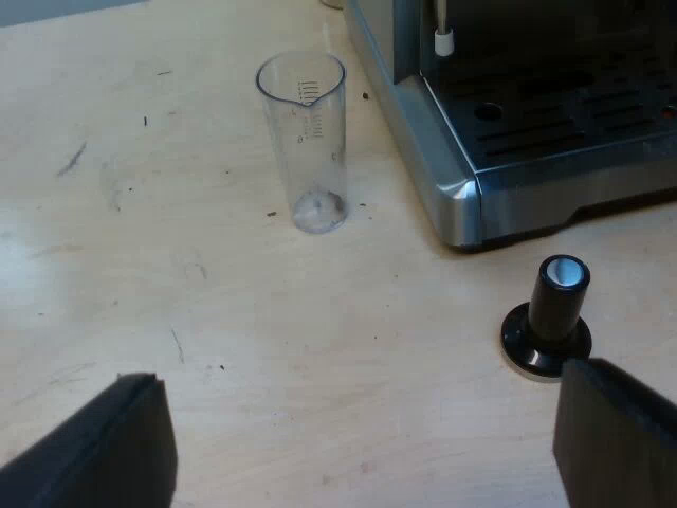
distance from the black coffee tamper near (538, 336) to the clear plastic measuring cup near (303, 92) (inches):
8.0
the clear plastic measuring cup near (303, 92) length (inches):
4.6
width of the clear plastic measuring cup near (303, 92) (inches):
1.7
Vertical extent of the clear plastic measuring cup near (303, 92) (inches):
4.4
